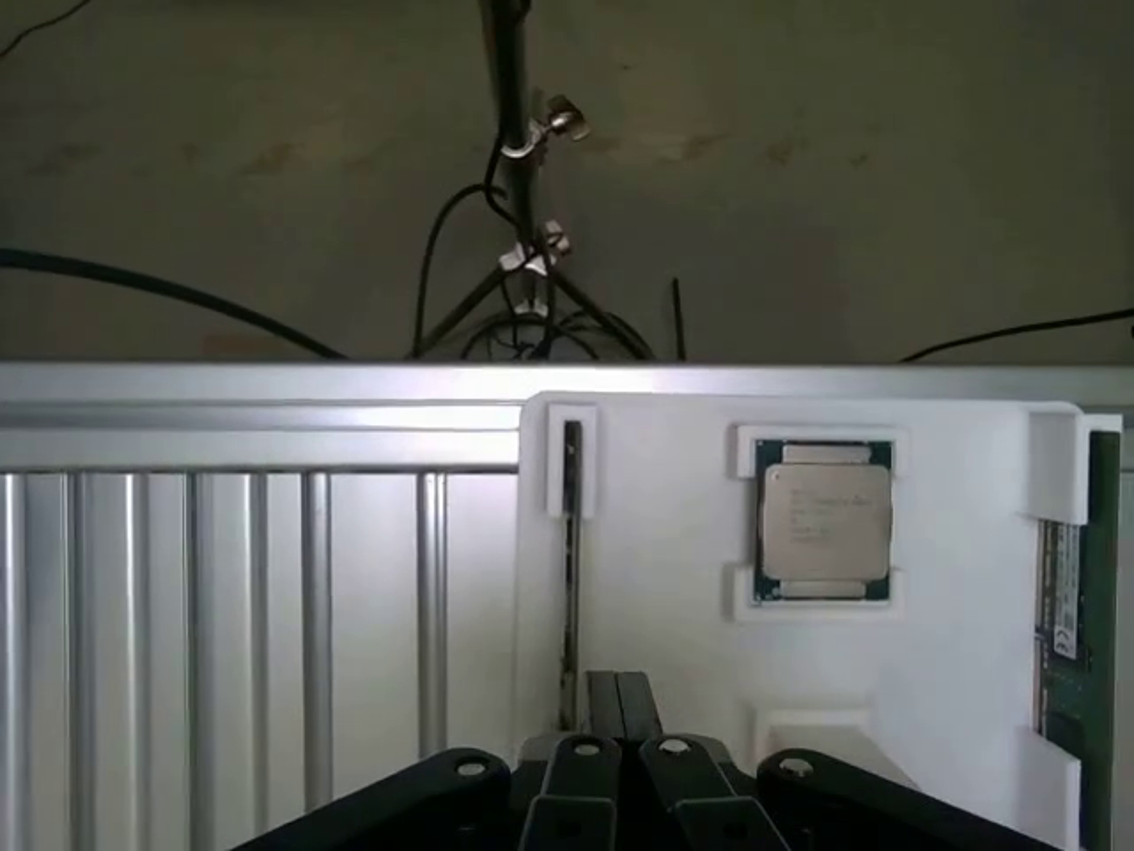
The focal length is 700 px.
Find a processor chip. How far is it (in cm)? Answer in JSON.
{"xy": [824, 509], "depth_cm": 22.4}
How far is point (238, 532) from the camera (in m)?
0.240
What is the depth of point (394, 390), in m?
0.241
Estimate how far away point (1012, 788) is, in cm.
23.8
